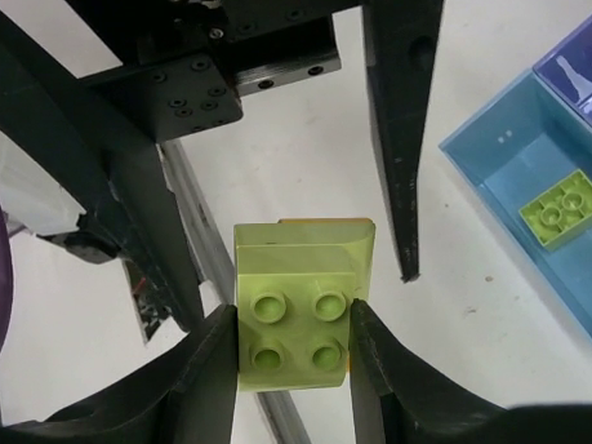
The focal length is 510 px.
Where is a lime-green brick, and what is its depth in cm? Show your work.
Pixel: (573, 204)
Opposite edges: (550, 189), (581, 232)
Span in the image = √((581 − 550)² + (232 − 189)²) = 53 px
Real span ≈ 3.5 cm
Distance = focal length × real span / span in the image = 510 × 3.5 / 53 = 33.7 cm
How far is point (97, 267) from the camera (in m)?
0.714
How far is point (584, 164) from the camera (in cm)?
35.3
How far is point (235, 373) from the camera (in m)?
0.131
